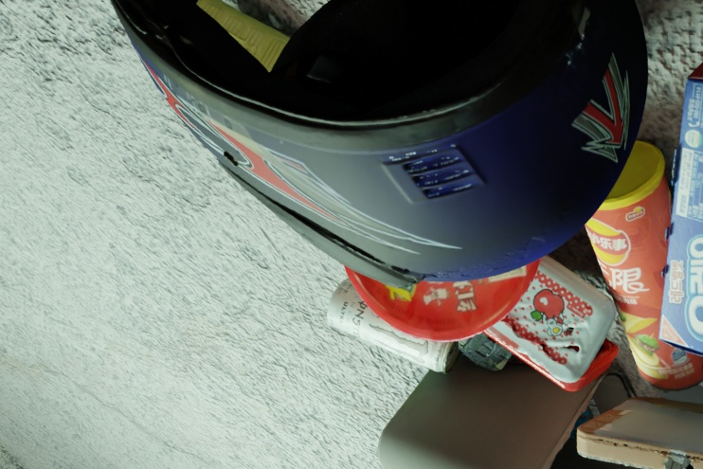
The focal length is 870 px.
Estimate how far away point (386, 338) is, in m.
0.910
